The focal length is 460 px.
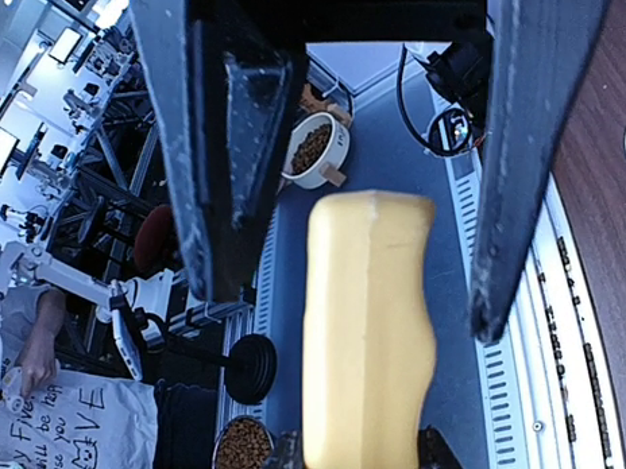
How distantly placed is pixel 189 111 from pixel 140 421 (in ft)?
3.138

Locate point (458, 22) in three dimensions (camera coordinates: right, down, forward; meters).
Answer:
(0.036, -0.054, 0.104)

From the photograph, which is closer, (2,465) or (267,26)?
(267,26)

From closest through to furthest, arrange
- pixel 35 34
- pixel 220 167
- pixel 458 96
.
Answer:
pixel 220 167 → pixel 458 96 → pixel 35 34

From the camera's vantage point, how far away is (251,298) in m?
0.757

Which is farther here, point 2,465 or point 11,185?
point 11,185

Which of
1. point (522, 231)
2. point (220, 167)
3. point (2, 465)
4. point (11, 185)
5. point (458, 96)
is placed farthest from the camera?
point (11, 185)

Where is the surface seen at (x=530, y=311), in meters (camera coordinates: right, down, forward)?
(0.217, 0.081, 0.420)

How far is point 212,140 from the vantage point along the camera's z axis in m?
0.079

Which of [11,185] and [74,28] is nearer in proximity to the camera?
[11,185]

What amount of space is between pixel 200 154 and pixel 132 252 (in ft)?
9.741

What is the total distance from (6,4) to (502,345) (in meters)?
4.715

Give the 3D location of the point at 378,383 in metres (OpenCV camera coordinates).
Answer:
(0.010, 0.024, 0.071)

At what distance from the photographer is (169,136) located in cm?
7.6

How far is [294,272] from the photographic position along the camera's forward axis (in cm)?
71.4

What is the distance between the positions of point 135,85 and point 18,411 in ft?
12.149

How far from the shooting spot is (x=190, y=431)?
0.864 meters

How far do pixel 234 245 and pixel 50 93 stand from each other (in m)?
4.090

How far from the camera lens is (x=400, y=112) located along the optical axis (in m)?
0.695

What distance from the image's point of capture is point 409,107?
68.4cm

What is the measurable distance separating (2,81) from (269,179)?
442.0cm

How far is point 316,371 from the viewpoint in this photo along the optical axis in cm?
7.4

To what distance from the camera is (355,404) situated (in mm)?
71
